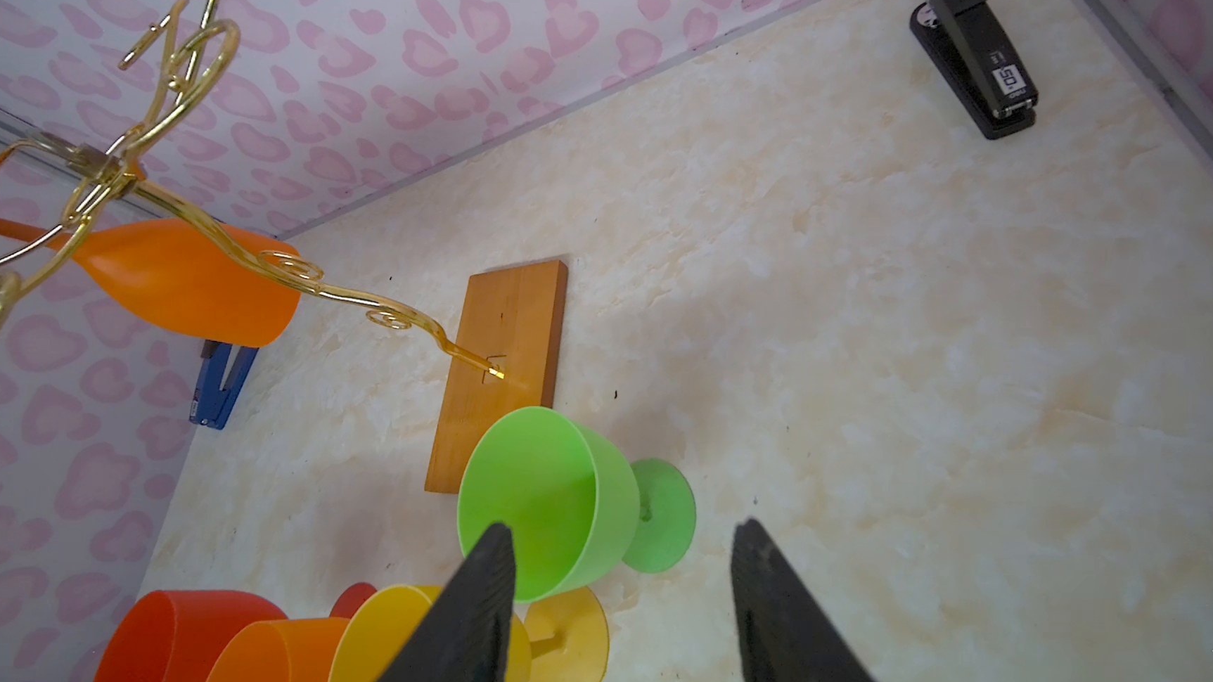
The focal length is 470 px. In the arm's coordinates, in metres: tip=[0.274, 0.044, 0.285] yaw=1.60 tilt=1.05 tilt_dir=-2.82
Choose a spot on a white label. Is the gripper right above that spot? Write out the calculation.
White label: at (1012, 82)
Spot straight below the gripper: (798, 557)
Offset right in the image ~ 0.205 m
Offset up in the image ~ 0.281 m
Image right, in the arm's axes = (cos(yaw), sin(yaw)) = (cos(1.60), sin(1.60)) = (-0.029, 1.000)
Image up, in the arm's axes = (-sin(yaw), cos(yaw)) = (-1.000, -0.029)
Move = offset right * image right + offset up * image up = 0.205 * (-0.029, 1.000) + 0.281 * (-1.000, -0.029) = (-0.287, 0.197) m
Target = tip + move = (0.274, 0.044) + (-0.287, 0.197) = (-0.013, 0.241) m
Length of the move = sqrt((-0.287)**2 + 0.197**2) = 0.348 m
Lined up (within 0.02 m)? 0.348 >= 0.02, so no
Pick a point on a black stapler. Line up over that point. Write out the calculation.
Black stapler: at (955, 27)
Spot straight below the gripper: (798, 557)
Offset right in the image ~ 0.187 m
Offset up in the image ~ 0.339 m
Image right, in the arm's axes = (cos(yaw), sin(yaw)) = (cos(1.60), sin(1.60)) = (-0.029, 1.000)
Image up, in the arm's axes = (-sin(yaw), cos(yaw)) = (-1.000, -0.029)
Move = offset right * image right + offset up * image up = 0.187 * (-0.029, 1.000) + 0.339 * (-1.000, -0.029) = (-0.344, 0.177) m
Target = tip + move = (0.274, 0.044) + (-0.344, 0.177) = (-0.070, 0.221) m
Length of the move = sqrt((-0.344)**2 + 0.177**2) = 0.387 m
Lined up before the move (within 0.02 m)? 0.387 >= 0.02, so no
